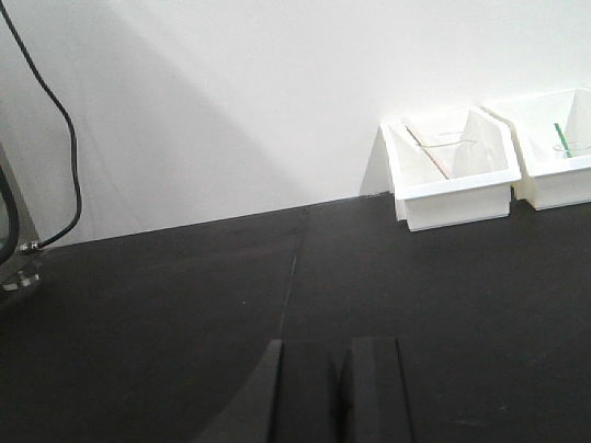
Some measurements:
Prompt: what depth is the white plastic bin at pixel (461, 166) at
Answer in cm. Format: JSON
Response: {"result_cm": 82.8}

